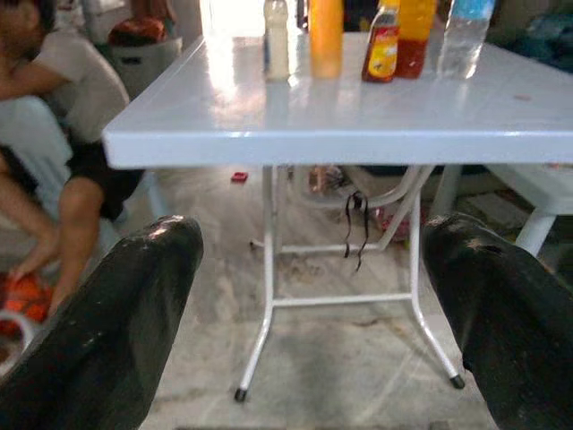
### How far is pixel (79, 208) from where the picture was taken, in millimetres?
932 millimetres

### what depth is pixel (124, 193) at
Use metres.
1.072 metres

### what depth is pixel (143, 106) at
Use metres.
0.493 metres

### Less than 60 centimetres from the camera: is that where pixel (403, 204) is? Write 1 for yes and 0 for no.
0

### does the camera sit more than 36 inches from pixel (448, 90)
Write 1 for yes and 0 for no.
0

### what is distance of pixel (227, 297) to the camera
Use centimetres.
113.8 centimetres

